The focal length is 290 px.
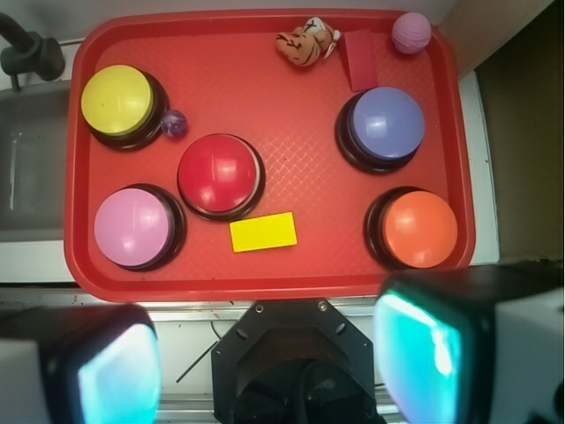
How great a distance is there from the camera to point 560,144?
0.223 meters

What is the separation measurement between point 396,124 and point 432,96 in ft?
0.279

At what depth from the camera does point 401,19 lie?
0.283 metres

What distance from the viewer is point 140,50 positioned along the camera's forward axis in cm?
30.8

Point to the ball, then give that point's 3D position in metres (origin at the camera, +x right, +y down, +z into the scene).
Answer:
(173, 122), at (-0.091, -0.090, 0.276)

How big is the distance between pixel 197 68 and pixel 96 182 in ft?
0.527

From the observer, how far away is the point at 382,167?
28.8 cm

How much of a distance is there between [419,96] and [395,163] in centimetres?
9.2

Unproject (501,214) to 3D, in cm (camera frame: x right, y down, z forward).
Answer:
(25.0, -0.2, 29.5)

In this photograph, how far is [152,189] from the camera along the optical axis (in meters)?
0.277

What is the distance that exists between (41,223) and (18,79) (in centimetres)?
17.3

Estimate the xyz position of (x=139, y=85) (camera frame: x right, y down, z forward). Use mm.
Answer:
(-122, -124, 268)

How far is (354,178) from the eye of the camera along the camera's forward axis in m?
0.299

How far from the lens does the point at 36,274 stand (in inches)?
11.43

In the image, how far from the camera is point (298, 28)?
11.32 inches
